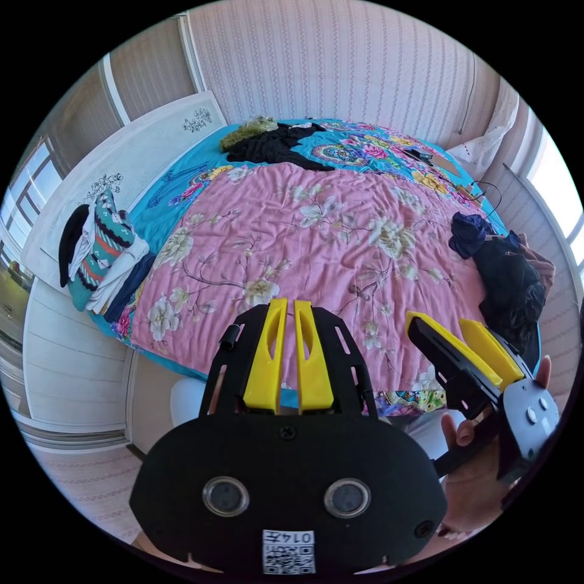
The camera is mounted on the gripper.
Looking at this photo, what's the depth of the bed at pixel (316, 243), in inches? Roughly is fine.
19 inches
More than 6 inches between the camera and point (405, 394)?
yes
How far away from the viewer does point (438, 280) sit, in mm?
405 millimetres
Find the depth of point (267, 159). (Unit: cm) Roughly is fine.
72 centimetres
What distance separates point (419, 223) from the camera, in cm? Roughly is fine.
49 centimetres
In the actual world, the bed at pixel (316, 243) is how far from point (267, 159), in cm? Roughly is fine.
65 centimetres
